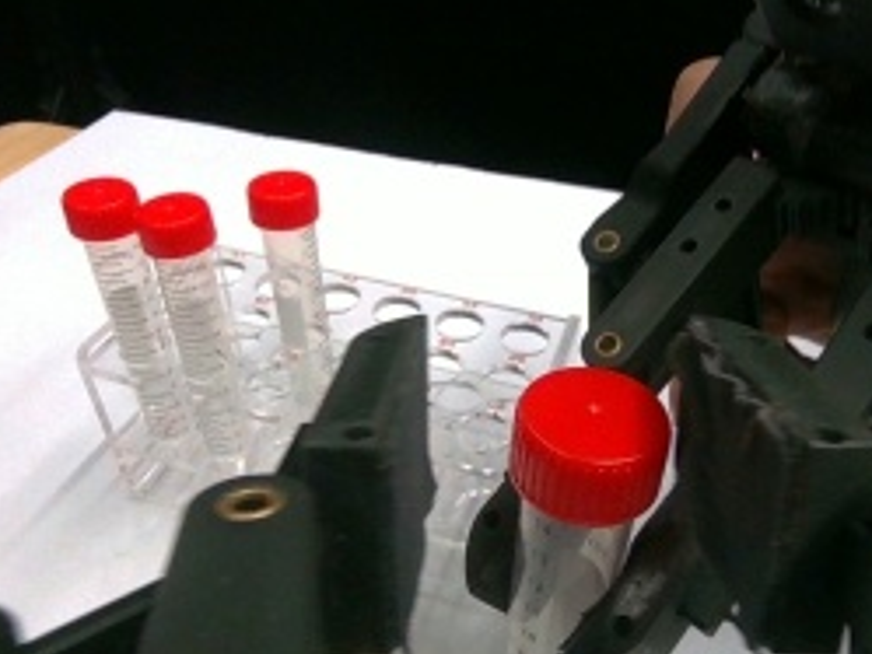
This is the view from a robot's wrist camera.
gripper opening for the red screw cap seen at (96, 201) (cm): 1.9
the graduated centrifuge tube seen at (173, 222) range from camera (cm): 21.2
